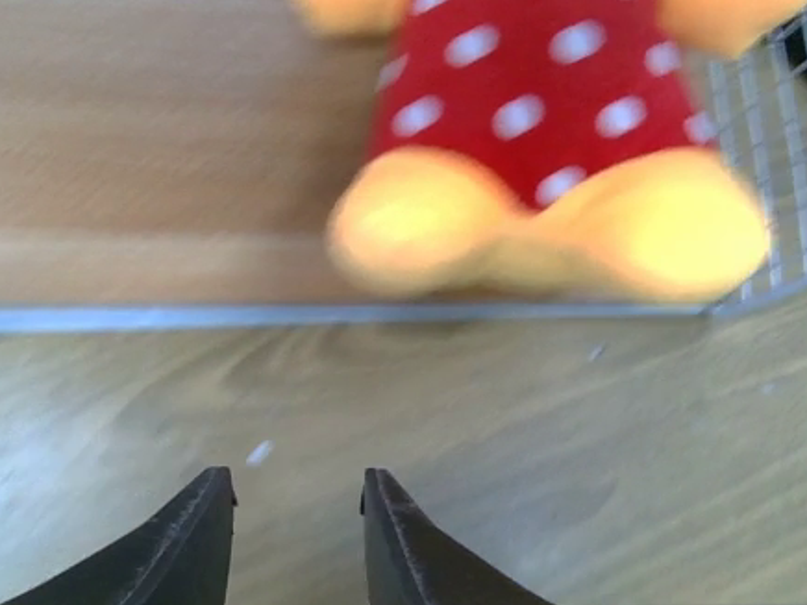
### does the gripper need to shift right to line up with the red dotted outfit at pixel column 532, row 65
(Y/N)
Y

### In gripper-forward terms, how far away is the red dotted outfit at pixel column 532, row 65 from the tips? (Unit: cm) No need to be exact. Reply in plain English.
The approach-axis offset between the TCP and the red dotted outfit at pixel column 532, row 65 is 8 cm.

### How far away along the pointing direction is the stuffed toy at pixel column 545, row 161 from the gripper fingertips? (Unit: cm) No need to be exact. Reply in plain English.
The stuffed toy at pixel column 545, row 161 lies ahead of the gripper tips, along the gripper axis, by 7 cm.

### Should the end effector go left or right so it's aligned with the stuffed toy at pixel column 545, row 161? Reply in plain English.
Aligning the TCP with the stuffed toy at pixel column 545, row 161 requires a shift to the right.

